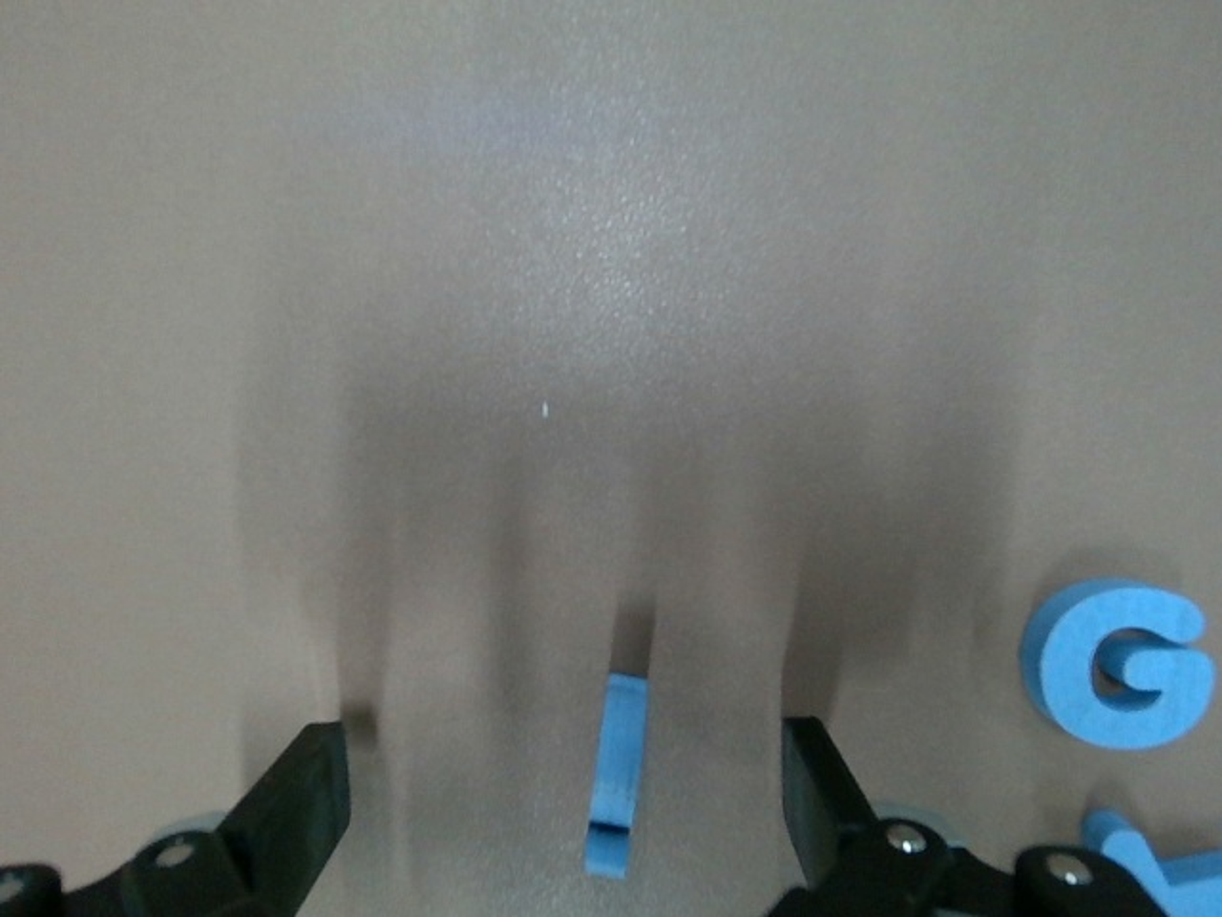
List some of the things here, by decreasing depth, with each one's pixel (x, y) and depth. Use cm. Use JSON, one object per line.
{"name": "blue plastic letter", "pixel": [619, 765], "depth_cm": 14.4}
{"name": "blue plastic letter", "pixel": [1138, 633], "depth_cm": 14.3}

